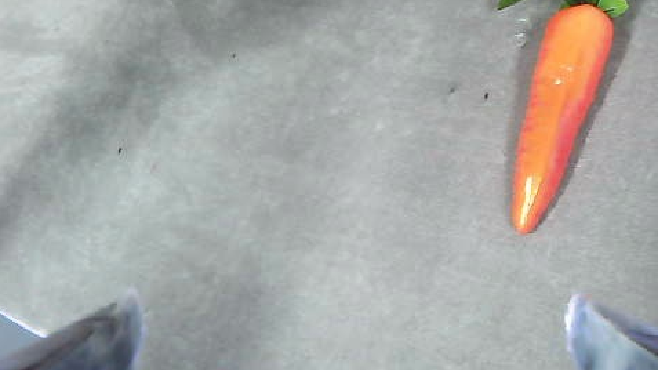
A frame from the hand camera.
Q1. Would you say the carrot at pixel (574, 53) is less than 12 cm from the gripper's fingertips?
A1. no

